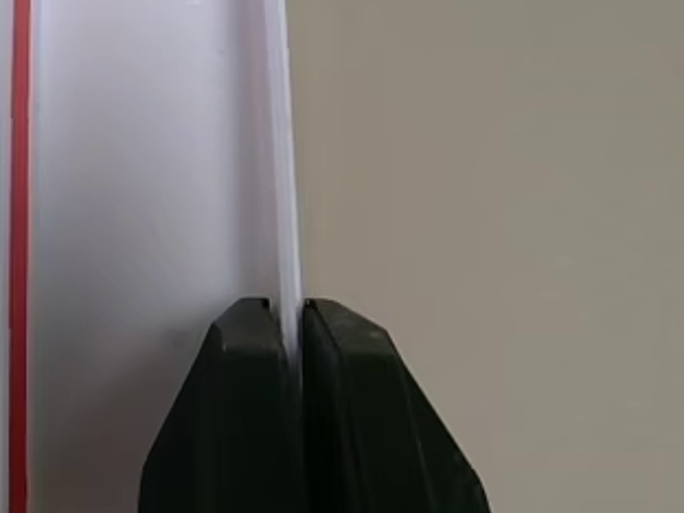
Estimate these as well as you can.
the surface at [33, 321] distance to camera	114 mm.
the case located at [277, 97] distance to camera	123 mm.
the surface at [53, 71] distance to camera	124 mm.
